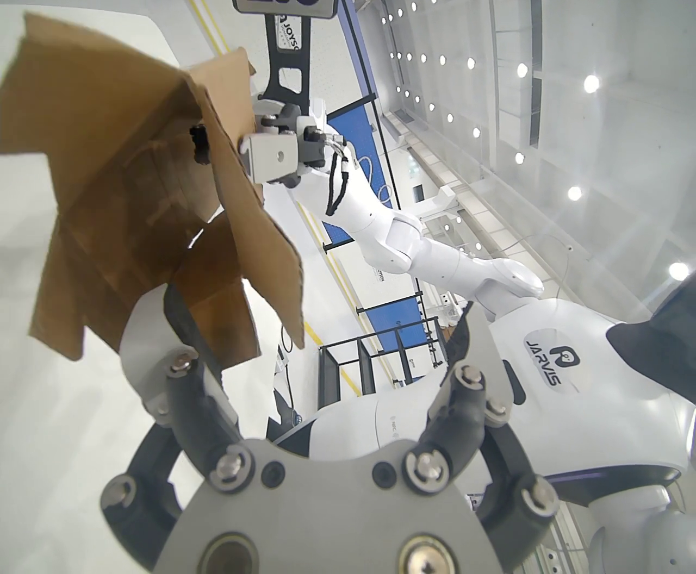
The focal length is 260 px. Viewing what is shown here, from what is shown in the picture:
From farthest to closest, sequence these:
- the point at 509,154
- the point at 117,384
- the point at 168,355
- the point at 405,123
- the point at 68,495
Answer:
the point at 405,123 → the point at 509,154 → the point at 117,384 → the point at 68,495 → the point at 168,355

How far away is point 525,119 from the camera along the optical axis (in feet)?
12.90

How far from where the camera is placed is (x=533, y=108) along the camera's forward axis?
379.4 cm

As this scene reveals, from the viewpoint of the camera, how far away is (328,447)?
542mm

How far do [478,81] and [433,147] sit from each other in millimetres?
1682

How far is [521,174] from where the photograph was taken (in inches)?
175.22

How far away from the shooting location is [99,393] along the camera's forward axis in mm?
218

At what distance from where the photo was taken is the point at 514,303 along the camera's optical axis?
20.40 inches

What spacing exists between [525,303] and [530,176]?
17.063ft

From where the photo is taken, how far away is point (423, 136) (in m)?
6.09

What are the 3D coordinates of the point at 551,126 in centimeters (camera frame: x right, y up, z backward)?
(319.5, 241.3, -353.6)

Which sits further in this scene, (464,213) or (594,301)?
(464,213)

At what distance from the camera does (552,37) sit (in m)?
2.93

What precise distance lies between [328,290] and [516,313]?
2839 millimetres

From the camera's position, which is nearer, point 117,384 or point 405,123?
point 117,384

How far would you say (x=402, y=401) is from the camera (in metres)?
0.52

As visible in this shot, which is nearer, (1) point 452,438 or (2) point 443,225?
(1) point 452,438

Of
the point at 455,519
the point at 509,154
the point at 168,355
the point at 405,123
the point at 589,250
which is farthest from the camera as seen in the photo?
the point at 405,123

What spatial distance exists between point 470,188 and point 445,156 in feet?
3.44

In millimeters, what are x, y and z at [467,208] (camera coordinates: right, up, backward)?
(2903, 1776, -5499)

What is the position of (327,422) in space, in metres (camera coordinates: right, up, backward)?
(-0.013, -0.296, -0.583)

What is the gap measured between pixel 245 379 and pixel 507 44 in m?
5.74

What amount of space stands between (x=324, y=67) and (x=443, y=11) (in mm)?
4290
